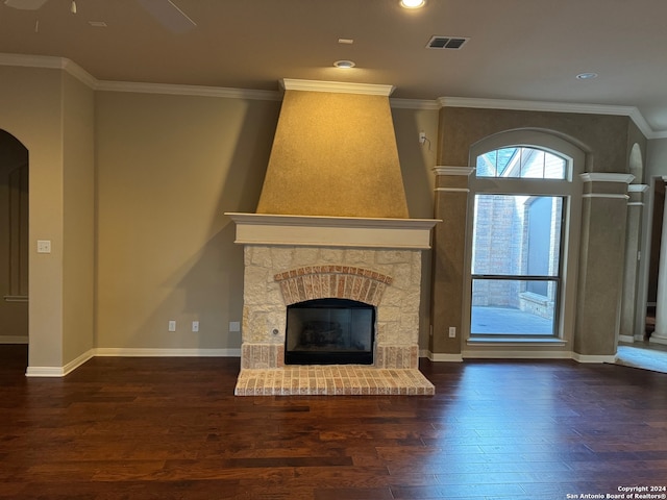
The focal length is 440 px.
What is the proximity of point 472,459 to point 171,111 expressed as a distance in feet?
13.4

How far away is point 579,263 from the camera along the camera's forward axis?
5008 millimetres

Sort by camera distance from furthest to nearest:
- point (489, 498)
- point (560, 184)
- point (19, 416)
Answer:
point (560, 184) > point (19, 416) > point (489, 498)

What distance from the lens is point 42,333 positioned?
3922mm

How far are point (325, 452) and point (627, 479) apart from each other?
5.74ft

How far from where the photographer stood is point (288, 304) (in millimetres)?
4137

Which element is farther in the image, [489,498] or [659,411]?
[659,411]

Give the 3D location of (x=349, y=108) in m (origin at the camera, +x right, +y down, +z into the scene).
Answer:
(0.16, -1.36, 4.28)

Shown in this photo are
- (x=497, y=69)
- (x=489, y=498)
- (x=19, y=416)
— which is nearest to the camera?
(x=489, y=498)

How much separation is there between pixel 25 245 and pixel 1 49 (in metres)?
2.19

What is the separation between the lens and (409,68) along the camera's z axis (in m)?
3.77

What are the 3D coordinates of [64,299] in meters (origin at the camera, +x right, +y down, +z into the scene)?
(-2.39, 0.44, 3.95)

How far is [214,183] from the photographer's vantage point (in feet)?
15.1

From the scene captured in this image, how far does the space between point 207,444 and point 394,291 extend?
7.03 ft

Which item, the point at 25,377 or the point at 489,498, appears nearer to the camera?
the point at 489,498

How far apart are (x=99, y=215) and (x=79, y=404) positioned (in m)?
1.97

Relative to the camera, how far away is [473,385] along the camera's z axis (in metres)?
4.04

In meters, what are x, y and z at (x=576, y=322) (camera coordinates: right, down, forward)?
(2.76, 0.82, 5.04)

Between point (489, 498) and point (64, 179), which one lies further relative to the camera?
point (64, 179)

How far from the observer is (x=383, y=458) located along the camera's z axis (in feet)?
8.88

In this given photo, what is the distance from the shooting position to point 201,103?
4.54 metres

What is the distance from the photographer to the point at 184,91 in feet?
14.7

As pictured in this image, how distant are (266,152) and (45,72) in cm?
202
